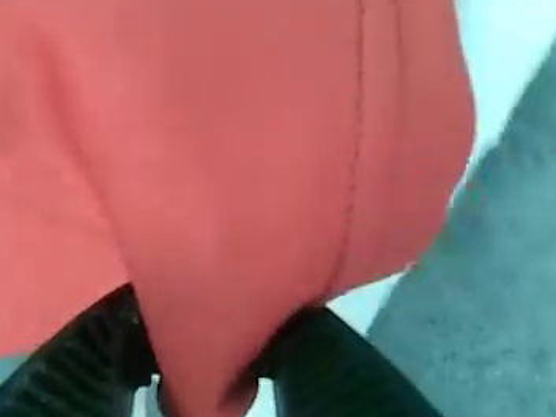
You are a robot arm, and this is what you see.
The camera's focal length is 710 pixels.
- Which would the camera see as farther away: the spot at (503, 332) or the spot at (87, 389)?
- the spot at (503, 332)
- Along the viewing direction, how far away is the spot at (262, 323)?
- 129 mm
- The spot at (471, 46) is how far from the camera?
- 177 mm
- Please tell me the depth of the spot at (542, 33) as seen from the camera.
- 178 mm
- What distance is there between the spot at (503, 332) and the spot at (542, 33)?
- 123 mm
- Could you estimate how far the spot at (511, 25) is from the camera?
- 176 mm
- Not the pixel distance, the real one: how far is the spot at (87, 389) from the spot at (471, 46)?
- 125 mm
